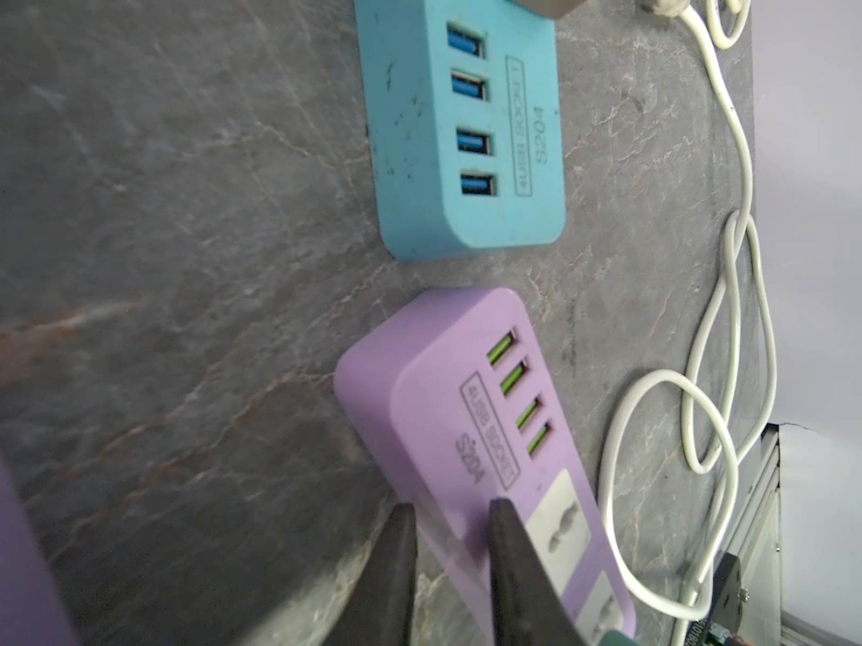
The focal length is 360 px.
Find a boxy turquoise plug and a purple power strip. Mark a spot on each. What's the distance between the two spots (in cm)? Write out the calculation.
Boxy turquoise plug: at (459, 68), depth ≈ 8.6 cm
Purple power strip: at (442, 382), depth ≈ 8.5 cm
Gap across the image ≈ 6.9 cm
Depth gap = 8.6 − 8.5 = 0.1 cm
Straight-line distance = √(gap across the image² + depth gap²) = √(6.9² + 0.1²) = 6.9 cm
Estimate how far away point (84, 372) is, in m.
0.070
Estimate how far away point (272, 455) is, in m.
0.091
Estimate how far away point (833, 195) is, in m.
0.371
